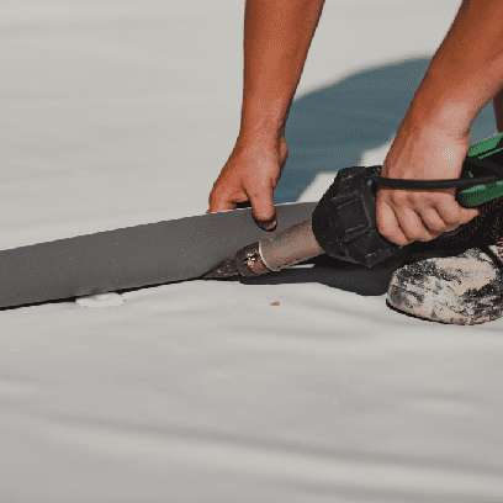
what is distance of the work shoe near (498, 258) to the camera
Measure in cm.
108.8 centimeters
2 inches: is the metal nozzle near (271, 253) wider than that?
no
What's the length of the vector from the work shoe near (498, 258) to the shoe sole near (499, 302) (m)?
0.051 meters
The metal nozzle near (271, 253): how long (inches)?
5.0 inches
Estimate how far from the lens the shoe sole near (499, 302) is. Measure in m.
1.067 meters
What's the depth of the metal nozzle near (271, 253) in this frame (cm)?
110.8 centimeters
